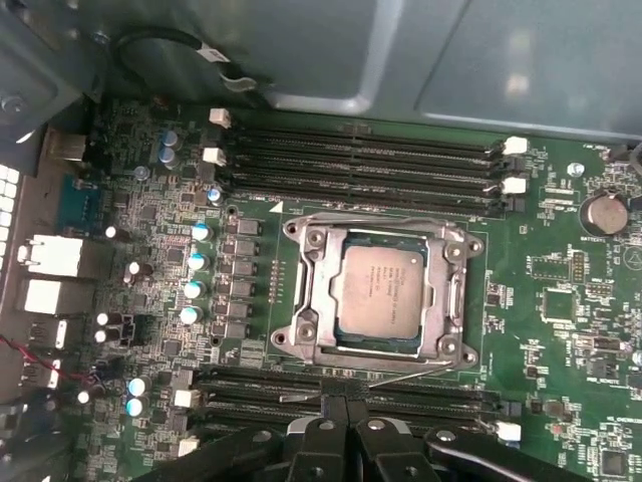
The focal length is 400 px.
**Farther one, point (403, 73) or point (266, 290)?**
point (266, 290)

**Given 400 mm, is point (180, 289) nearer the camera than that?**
yes

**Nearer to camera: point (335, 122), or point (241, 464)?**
point (241, 464)

